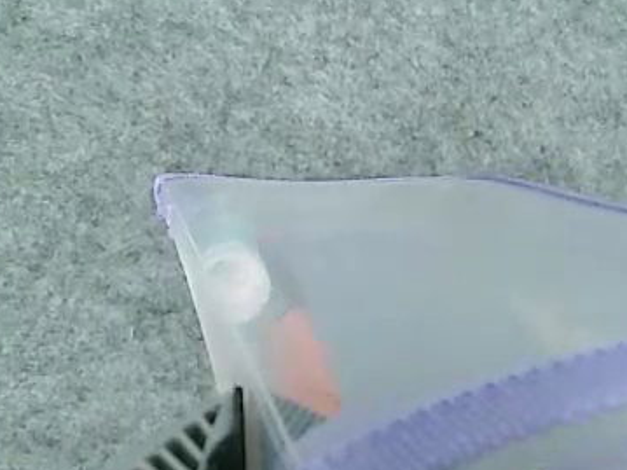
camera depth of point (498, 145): 0.323 m.
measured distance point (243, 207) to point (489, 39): 0.135 m.
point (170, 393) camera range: 0.268 m.
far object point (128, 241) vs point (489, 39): Point (489, 39).
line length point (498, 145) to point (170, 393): 0.164 m.
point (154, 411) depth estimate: 0.265 m.
